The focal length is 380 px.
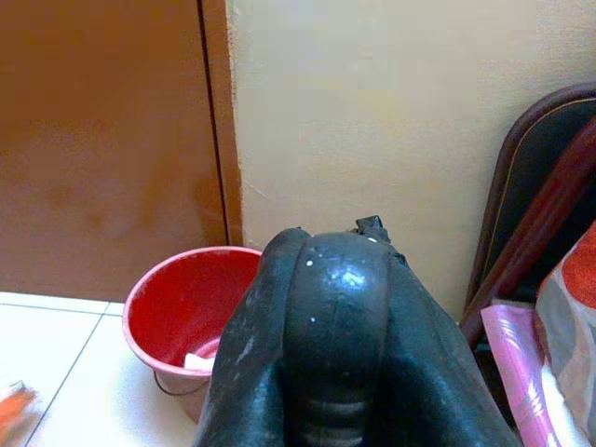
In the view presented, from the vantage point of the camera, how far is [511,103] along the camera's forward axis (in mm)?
530

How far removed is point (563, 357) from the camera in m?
0.512

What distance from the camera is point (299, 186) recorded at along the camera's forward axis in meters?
0.675

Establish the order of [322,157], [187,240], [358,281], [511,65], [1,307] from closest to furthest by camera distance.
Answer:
[358,281] → [511,65] → [322,157] → [187,240] → [1,307]

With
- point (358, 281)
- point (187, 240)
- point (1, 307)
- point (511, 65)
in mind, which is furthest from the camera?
point (1, 307)

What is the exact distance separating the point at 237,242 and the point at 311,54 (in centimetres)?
39.9

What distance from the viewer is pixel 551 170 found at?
0.513 meters

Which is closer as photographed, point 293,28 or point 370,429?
point 370,429

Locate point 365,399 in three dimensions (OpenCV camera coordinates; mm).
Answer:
(11, 29, 60)

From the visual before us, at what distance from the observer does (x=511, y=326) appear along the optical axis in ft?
1.968

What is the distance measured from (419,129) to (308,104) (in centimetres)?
17.5

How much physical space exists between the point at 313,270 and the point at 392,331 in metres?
0.016

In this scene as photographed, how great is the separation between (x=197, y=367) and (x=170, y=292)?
0.169 m

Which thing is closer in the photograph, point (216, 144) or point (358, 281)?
point (358, 281)

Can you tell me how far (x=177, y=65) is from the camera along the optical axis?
1.851 feet

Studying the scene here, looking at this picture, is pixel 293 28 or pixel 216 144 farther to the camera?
pixel 216 144

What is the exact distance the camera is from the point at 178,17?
52.1 centimetres

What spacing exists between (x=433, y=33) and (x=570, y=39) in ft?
0.555

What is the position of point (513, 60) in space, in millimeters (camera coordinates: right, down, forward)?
(287, -212, 500)

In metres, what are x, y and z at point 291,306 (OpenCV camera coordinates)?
(-0.001, 0.014, 0.060)

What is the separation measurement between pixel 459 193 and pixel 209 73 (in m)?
0.445

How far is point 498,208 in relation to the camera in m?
0.608

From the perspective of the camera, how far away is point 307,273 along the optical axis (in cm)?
6.2
